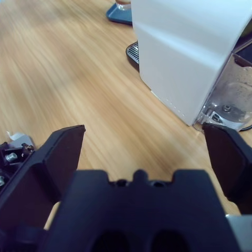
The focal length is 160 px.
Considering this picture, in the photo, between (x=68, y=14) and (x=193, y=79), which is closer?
(x=193, y=79)

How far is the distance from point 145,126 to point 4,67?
0.425 metres

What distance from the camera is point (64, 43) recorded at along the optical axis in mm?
484

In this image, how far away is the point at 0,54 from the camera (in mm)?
489

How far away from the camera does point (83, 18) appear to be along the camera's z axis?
1.781 ft

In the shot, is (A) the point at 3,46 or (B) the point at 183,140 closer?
(B) the point at 183,140

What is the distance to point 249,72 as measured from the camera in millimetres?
159

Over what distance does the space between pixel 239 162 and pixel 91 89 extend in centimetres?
35.6

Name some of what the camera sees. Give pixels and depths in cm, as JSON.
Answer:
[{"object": "coffee machine", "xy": [188, 46], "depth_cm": 20.6}]

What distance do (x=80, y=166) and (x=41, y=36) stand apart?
1.488 feet

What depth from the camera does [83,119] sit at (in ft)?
1.126

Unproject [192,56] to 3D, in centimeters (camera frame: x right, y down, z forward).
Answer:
(8.9, -9.3, 20.6)

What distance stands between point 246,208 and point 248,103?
167mm

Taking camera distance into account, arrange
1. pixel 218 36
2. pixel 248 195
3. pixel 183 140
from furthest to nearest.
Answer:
pixel 183 140
pixel 218 36
pixel 248 195

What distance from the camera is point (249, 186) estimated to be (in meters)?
0.070

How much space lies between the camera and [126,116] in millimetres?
335

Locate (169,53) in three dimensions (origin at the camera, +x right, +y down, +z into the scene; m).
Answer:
(0.067, -0.112, 0.241)

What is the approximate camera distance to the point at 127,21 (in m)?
0.496
